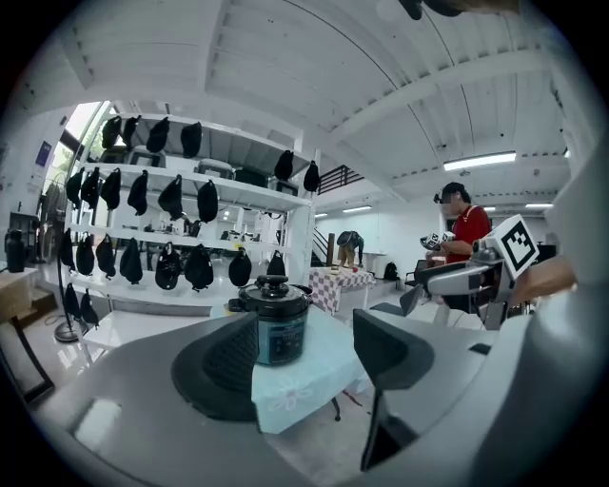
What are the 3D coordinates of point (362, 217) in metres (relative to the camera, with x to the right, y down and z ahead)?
(1.935, -0.853, 4.763)

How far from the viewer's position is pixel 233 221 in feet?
18.162

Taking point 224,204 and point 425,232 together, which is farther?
point 425,232

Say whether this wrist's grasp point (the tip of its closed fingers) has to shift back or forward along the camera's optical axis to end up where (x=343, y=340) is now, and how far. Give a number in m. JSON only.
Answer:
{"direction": "forward", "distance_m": 0.439}

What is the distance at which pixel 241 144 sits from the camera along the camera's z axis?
103.0 cm

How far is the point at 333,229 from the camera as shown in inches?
222.01

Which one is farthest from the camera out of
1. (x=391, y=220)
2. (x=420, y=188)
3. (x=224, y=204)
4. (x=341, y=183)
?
(x=341, y=183)

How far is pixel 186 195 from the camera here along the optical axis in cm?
115.8

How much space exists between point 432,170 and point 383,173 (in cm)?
108.1

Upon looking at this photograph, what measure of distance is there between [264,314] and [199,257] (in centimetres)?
67.4

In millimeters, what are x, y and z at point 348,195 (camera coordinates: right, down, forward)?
(1293, -1416, 4169)

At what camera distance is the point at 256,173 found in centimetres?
113.7

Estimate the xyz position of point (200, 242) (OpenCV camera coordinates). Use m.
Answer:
(-0.666, 0.001, 0.786)

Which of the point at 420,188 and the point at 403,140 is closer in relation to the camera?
the point at 403,140

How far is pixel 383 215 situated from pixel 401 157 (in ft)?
7.299

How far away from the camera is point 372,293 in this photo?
9.889 ft

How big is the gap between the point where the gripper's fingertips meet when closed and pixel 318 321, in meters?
0.726

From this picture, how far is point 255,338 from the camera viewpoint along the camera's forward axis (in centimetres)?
8.1

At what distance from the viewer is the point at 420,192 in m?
3.262

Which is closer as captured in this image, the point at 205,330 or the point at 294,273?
the point at 205,330

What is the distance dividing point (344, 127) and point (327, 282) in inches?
83.71

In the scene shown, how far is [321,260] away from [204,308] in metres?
4.269

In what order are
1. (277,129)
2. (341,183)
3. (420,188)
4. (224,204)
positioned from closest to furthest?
(224,204)
(277,129)
(420,188)
(341,183)

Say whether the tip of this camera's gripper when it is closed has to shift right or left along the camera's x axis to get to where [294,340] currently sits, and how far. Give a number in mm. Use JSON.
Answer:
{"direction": "left", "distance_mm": 43}

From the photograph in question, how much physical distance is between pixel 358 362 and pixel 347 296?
1973 mm

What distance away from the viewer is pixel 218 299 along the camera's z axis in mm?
834

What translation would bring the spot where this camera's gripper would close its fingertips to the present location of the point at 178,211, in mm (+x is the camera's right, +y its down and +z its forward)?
(-765, -233, 568)
